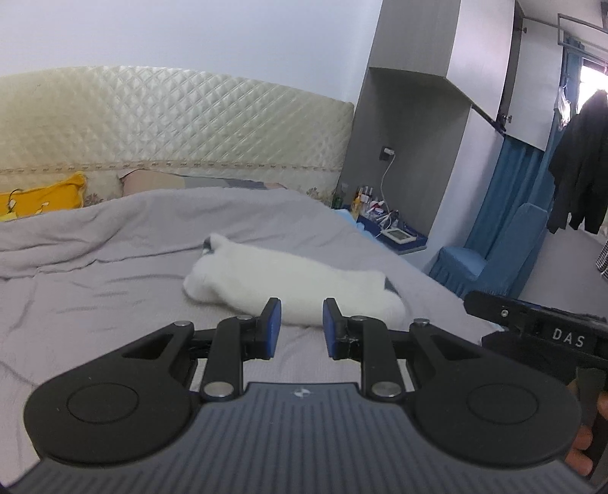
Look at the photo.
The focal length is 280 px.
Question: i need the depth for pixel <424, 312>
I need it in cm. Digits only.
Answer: 74.0

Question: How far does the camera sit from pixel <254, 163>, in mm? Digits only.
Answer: 1190

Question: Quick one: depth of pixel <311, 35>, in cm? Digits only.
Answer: 113.7

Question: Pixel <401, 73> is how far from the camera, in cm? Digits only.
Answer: 120.5

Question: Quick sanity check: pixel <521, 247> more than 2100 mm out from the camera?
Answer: no

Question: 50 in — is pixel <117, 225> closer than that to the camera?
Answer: yes

